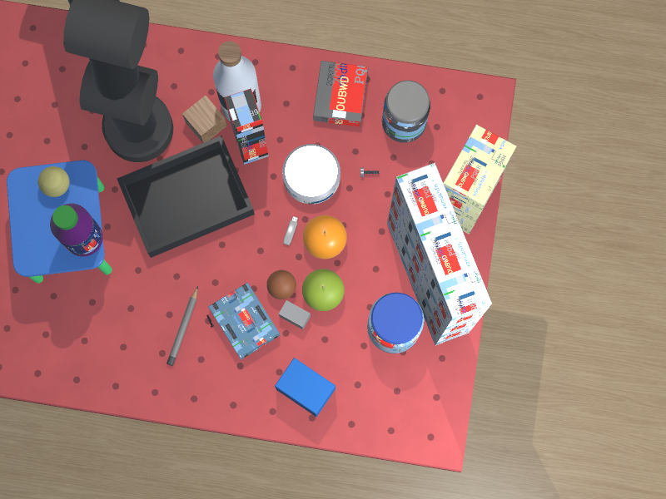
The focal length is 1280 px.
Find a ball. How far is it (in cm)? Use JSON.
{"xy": [53, 181], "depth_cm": 175.9}
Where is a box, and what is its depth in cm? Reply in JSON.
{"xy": [305, 387], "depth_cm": 178.2}
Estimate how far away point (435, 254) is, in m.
1.607
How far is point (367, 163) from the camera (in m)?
1.913
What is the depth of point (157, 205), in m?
1.897
